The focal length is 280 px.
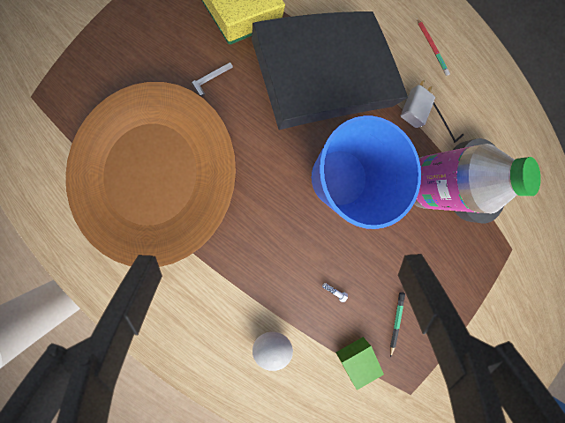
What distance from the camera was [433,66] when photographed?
0.980ft

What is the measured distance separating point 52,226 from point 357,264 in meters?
0.358

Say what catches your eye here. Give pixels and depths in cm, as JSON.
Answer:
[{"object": "bolt", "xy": [336, 293], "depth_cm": 28.7}, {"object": "box", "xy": [326, 66], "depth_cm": 24.3}, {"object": "hex key", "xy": [207, 77], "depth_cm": 25.8}, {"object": "ball", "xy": [272, 351], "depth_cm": 24.9}, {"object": "bottle", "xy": [475, 179], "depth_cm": 18.8}, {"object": "plate", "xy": [150, 174], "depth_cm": 25.9}]

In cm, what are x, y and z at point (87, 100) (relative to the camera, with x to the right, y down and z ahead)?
(-22.2, -12.6, 24.7)

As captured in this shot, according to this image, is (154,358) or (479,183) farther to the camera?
(154,358)

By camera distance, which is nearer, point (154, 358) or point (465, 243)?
point (154, 358)

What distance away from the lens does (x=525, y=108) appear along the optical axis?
32.8 cm

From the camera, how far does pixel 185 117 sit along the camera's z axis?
253 mm

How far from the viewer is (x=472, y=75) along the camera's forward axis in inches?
12.15

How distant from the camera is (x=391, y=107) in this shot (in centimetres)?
29.2

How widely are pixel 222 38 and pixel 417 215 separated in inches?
11.91

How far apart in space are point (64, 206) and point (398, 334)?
0.431 metres

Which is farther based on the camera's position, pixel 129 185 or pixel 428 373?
pixel 428 373

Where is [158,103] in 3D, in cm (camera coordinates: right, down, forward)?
(-12.5, -10.9, 24.7)

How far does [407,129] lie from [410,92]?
0.151 feet

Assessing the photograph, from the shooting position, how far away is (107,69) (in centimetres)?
24.7

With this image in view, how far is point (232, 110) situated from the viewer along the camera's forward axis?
27.0 centimetres

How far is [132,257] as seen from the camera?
24.5 cm
